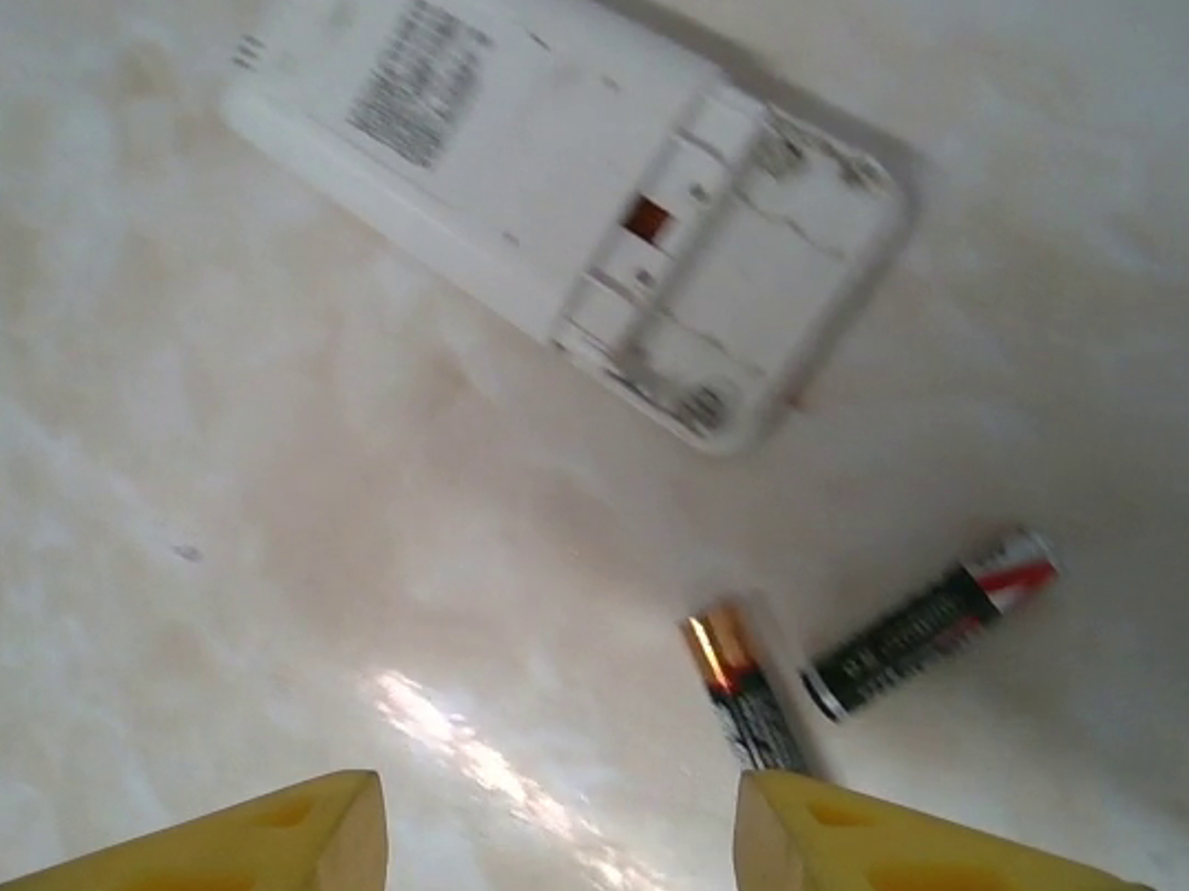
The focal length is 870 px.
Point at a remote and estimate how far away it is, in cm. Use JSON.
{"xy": [513, 166], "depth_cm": 14.7}
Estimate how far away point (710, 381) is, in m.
0.148
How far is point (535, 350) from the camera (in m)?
0.164
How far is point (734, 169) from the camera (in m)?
0.138
